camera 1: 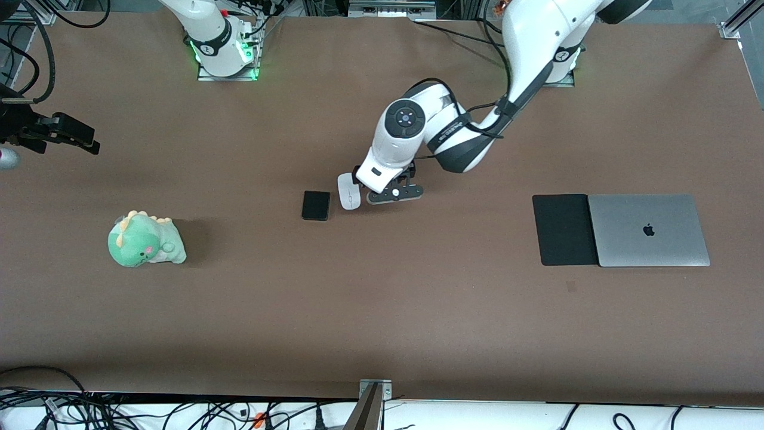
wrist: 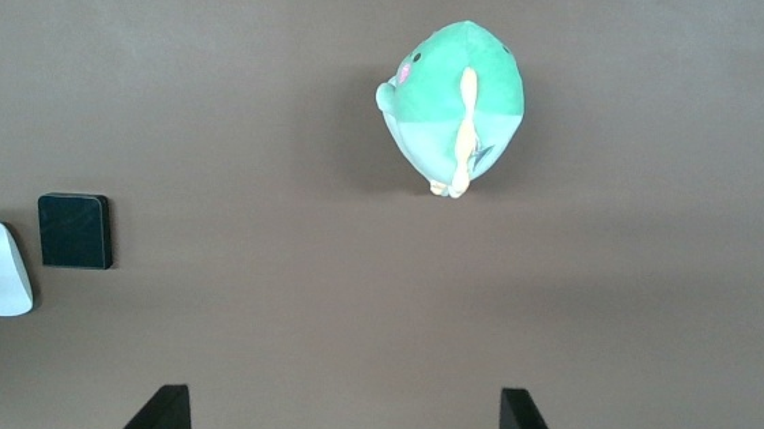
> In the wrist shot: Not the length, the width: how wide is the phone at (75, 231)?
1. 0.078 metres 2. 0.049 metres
1.
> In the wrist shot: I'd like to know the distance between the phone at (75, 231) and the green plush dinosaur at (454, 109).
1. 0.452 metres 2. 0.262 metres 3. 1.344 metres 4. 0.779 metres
1.
